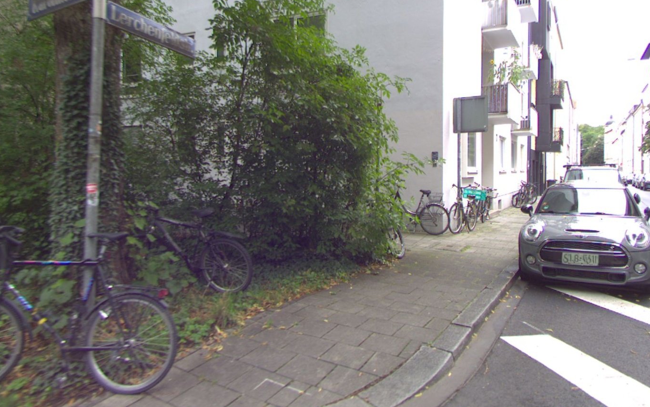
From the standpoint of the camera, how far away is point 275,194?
7.08 metres

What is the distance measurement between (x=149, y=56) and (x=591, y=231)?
8.15 meters

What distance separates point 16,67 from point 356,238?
482cm

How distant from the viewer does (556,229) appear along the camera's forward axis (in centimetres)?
663

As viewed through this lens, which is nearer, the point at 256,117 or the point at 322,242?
the point at 256,117

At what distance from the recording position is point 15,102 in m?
5.62

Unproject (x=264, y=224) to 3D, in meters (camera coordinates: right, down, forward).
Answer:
(-0.82, 0.27, 6.43)

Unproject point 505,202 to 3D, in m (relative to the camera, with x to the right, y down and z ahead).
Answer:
(7.18, -0.08, 19.11)

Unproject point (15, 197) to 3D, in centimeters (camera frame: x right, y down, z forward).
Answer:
(-376, -7, 565)

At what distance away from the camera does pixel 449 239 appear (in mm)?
10125

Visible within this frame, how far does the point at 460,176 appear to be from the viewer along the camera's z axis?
1143cm

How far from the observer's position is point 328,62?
714 cm

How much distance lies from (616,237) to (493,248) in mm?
3006

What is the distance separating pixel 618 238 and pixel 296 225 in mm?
4171

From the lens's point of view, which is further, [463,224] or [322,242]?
[463,224]

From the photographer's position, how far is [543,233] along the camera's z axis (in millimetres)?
6789

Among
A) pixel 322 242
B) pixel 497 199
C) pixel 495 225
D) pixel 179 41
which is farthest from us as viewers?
pixel 497 199

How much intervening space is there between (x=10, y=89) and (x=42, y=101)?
12.6 m

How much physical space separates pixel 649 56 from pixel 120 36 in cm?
9170

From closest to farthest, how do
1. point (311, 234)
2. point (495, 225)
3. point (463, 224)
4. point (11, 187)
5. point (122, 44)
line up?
1. point (122, 44)
2. point (11, 187)
3. point (311, 234)
4. point (463, 224)
5. point (495, 225)

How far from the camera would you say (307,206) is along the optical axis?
639 centimetres

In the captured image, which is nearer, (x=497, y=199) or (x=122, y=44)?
(x=122, y=44)

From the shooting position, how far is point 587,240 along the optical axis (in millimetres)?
6449
